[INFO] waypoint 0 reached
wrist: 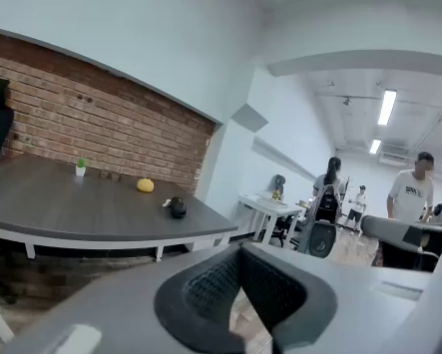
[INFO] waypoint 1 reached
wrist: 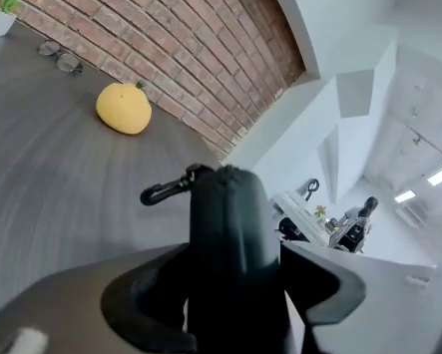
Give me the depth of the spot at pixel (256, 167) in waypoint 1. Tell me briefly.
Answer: 0.75 m, roughly.
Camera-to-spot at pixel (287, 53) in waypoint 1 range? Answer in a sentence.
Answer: That's 0.58 m.
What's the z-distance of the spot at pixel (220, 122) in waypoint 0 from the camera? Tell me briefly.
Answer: Maybe 1.39 m.
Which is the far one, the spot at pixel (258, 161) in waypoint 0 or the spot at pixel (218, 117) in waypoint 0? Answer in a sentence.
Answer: The farther one is the spot at pixel (258, 161) in waypoint 0.
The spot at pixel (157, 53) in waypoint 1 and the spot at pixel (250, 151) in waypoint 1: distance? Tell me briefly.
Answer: Estimated: 0.60 m.
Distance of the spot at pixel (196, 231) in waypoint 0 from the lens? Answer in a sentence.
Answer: It's 0.59 m away.
